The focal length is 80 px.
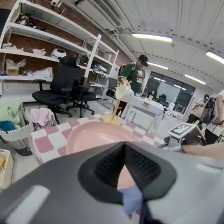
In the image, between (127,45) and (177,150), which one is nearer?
(177,150)

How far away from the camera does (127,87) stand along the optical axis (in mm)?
470

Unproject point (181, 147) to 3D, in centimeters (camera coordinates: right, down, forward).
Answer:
(15.0, 8.4, 13.6)

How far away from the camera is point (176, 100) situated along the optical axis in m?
4.343

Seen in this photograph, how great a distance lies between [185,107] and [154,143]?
18.904 feet

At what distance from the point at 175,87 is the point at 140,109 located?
188.12 inches

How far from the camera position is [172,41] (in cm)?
142.3

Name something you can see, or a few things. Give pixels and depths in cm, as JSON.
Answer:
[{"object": "pink plate", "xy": [98, 134], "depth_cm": 29.8}]

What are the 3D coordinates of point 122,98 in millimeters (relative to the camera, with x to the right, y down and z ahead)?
(64, -84, 476)

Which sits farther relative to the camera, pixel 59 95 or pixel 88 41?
pixel 88 41

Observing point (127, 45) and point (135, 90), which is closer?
point (135, 90)

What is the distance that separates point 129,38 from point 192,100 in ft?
17.304

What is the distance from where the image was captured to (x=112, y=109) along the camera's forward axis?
2.618m

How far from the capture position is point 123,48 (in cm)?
302.6

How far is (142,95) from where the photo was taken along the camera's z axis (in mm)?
1444

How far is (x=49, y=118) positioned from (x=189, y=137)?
135.1cm

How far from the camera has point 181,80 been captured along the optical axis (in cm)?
387.6

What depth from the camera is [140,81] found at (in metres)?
1.455
